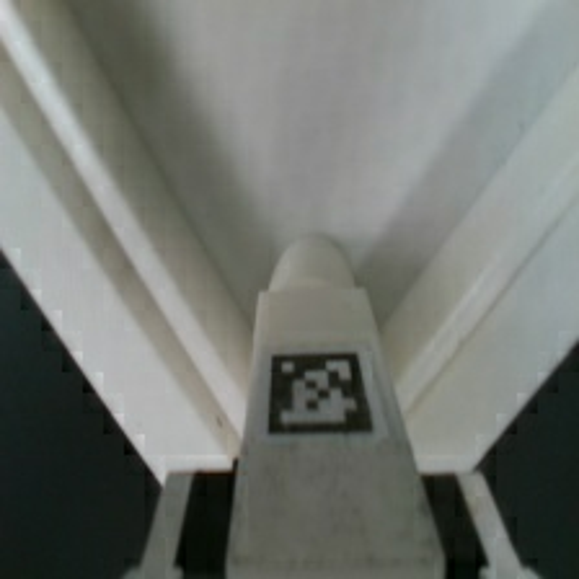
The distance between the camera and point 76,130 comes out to 11.8 cm.
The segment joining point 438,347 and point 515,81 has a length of 5.3 cm.
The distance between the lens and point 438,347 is 11.9 cm.
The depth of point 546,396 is 15.0 cm.
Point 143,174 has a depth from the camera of 13.4 cm.
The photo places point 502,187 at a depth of 12.4 cm.
